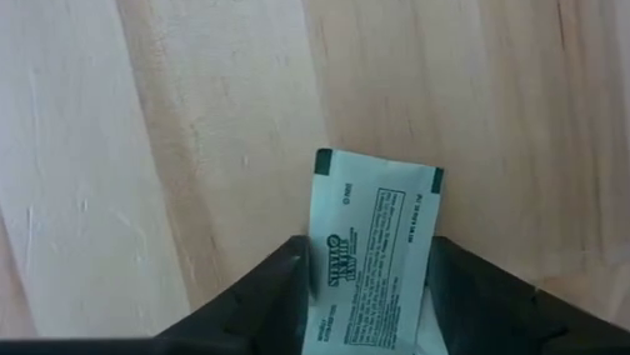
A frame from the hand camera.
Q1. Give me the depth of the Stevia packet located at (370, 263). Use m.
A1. 0.093 metres

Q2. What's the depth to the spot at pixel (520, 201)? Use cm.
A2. 8.5 centimetres

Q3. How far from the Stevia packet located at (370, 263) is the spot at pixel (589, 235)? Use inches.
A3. 1.9 inches

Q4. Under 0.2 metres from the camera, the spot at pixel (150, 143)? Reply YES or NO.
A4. YES

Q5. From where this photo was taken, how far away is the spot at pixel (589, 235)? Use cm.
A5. 8.5 centimetres

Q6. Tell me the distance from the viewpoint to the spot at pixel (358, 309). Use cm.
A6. 9.6 centimetres

